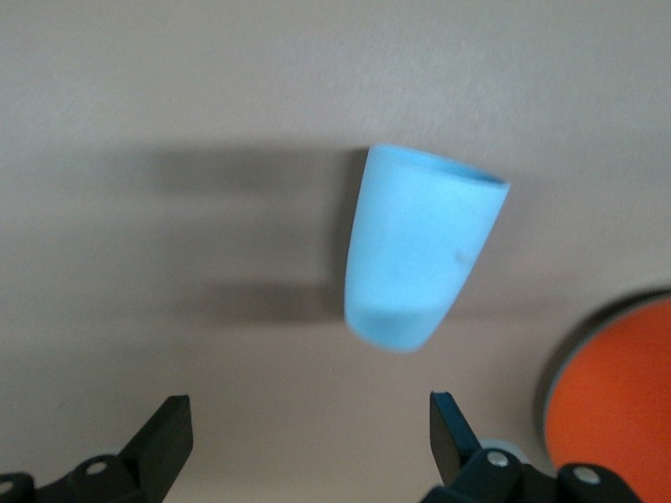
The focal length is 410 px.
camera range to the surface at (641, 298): 272 millimetres.
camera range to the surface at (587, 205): 253 millimetres.
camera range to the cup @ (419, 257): 206 millimetres.
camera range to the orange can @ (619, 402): 224 millimetres.
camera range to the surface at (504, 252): 261 millimetres.
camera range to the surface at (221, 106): 236 millimetres.
